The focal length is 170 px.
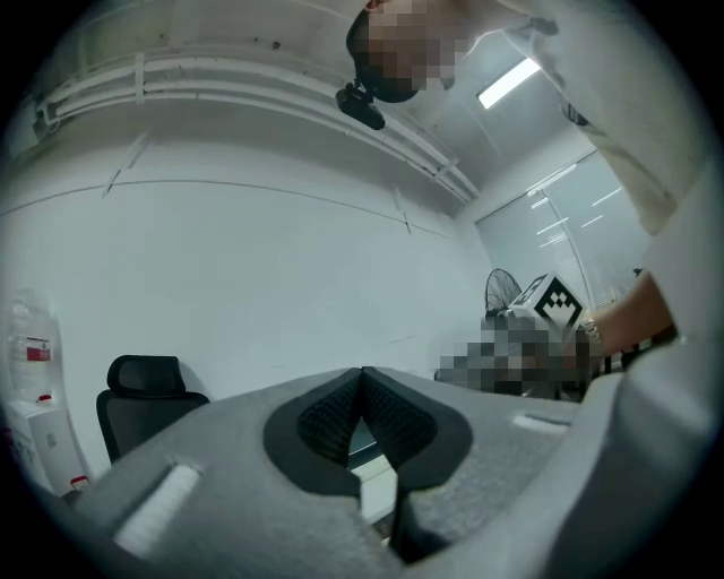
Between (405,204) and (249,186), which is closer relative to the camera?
(249,186)

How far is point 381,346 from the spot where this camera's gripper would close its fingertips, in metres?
1.041

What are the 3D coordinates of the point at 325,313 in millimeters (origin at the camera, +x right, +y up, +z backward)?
(-213, -148, -957)

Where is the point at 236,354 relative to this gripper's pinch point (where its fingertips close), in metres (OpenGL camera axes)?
(-0.584, -0.253, -0.544)

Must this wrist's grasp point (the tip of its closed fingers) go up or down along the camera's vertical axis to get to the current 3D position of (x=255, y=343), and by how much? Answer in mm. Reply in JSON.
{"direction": "down", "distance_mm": 210}

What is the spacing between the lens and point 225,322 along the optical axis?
66.8 cm

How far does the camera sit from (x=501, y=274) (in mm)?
1223

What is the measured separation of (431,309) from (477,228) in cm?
181.2

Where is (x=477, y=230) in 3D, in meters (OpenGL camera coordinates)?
(1.803, 0.907, -2.306)

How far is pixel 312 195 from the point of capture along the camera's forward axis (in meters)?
1.193

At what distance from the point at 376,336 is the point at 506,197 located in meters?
2.746

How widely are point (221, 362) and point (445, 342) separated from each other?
1654mm

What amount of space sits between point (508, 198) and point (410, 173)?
155.1 centimetres

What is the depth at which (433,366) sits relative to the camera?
50.72 inches

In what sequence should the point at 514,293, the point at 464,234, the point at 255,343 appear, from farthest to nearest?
the point at 464,234, the point at 514,293, the point at 255,343

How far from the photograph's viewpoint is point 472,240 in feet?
7.755

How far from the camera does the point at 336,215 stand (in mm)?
1253

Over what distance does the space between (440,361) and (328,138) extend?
265.0cm

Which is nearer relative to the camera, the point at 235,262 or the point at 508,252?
the point at 235,262

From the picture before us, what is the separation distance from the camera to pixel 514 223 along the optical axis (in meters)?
1.875

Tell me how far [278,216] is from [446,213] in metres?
2.605

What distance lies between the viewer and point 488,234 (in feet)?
7.174

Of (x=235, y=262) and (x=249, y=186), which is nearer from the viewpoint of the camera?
(x=235, y=262)

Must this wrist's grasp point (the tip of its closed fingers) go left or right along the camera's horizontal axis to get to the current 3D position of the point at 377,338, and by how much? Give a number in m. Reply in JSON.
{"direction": "right", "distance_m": 0.088}

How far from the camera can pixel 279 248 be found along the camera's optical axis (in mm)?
932

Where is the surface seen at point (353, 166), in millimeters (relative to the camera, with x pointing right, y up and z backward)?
(-98, 1317, -1627)

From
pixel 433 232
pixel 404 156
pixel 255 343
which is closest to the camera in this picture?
pixel 255 343
